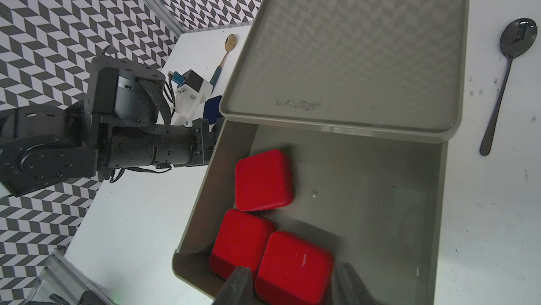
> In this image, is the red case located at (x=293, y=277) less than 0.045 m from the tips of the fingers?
no
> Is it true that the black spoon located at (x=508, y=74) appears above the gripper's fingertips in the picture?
yes
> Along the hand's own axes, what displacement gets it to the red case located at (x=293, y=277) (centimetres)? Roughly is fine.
1 cm to the right, 8 cm down and 6 cm forward
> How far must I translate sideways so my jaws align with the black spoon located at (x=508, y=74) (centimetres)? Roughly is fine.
33 cm to the right
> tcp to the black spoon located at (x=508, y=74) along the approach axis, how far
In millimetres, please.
272 mm
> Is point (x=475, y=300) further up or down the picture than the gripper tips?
down
